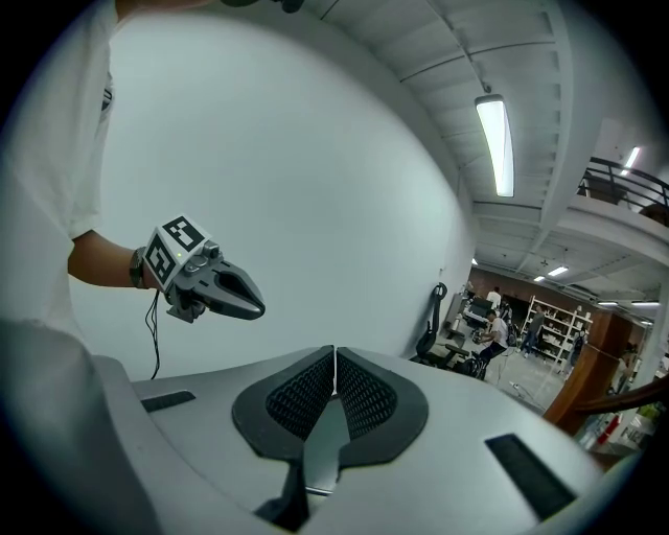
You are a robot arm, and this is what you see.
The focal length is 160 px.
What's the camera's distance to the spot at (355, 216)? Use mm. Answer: Approx. 782 millimeters.
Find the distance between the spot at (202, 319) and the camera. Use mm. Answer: Approx. 491 millimeters.
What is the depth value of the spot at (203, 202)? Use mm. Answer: Approx. 417 millimeters.
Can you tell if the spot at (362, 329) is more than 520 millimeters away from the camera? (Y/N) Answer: Y.
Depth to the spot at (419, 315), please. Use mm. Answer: Approx. 1565 millimeters.
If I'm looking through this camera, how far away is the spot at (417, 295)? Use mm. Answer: Approx. 1407 millimeters.
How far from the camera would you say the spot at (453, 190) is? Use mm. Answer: Approx. 1414 millimeters.
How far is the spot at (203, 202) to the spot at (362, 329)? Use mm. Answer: Approx. 1105 millimeters.
